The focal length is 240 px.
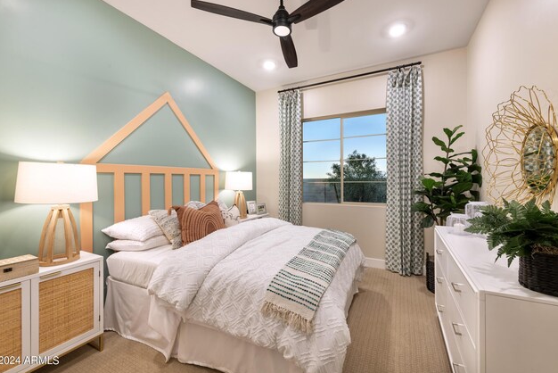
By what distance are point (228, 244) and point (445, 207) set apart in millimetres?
2299

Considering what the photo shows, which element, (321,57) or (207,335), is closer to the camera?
(207,335)

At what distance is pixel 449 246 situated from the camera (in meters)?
1.47

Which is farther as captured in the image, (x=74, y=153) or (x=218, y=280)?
(x=74, y=153)

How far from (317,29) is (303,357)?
298 cm

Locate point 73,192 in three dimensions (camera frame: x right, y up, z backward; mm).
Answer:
(-1389, -39, -1654)

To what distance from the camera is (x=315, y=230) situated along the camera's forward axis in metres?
2.67

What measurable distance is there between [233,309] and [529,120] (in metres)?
2.15

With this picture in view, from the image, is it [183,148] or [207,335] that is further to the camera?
[183,148]

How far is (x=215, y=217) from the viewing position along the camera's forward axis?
2521 mm

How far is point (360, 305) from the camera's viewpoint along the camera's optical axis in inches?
97.2

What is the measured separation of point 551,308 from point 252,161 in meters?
3.94

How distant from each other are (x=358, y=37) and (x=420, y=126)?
1.39 m

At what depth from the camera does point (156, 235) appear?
2.22 m

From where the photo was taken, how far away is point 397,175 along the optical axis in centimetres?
328

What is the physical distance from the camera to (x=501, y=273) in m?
1.07

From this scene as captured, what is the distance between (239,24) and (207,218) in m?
2.06

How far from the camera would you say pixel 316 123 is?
13.5ft

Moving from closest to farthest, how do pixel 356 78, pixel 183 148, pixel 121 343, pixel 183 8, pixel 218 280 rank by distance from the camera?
pixel 218 280, pixel 121 343, pixel 183 8, pixel 183 148, pixel 356 78

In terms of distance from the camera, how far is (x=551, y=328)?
0.83 m

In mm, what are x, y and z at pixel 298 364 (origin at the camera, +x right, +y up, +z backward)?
(99, -911, -1236)

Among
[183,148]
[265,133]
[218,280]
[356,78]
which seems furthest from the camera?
[265,133]

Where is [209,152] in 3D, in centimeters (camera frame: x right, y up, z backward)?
(-98, 49, -345)
